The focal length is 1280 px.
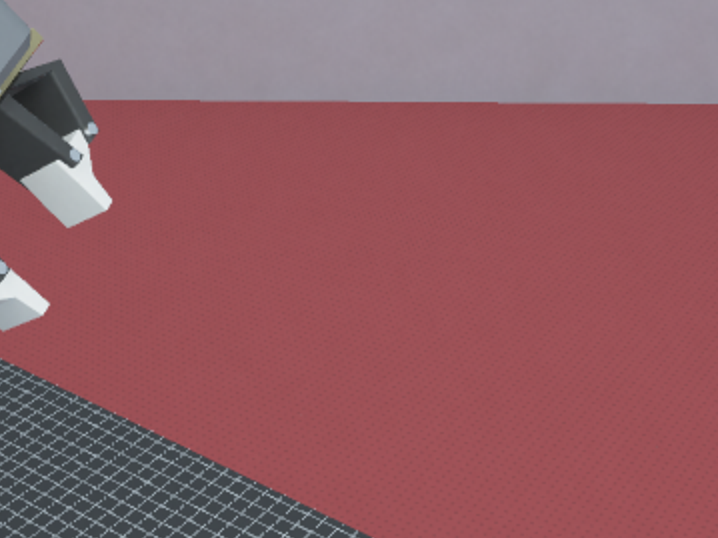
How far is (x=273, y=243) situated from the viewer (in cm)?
287.4

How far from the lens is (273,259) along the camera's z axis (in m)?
2.81

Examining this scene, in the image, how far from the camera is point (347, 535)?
0.80m

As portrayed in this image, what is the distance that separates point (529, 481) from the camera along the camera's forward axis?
2.17 m

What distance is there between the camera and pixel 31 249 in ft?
9.41

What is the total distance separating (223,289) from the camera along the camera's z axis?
8.894 feet

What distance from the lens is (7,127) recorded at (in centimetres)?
45.2
